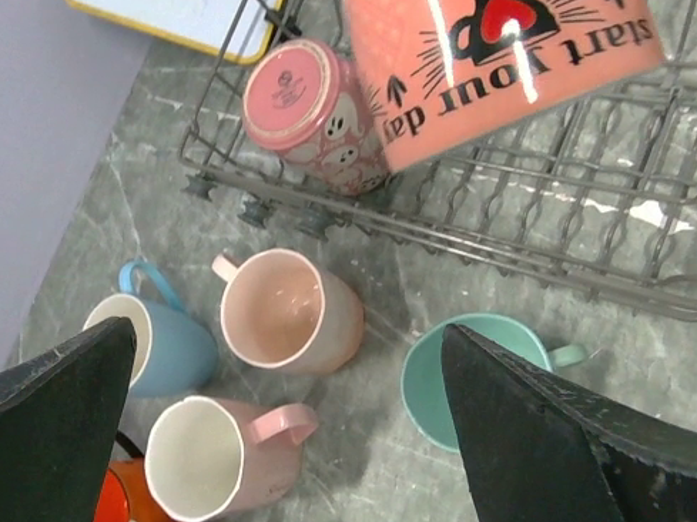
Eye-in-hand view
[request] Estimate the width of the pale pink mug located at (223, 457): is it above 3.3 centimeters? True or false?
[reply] True
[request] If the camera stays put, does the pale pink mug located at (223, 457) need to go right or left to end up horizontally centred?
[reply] Right
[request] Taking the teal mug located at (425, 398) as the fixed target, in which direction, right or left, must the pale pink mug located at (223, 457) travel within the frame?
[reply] Right
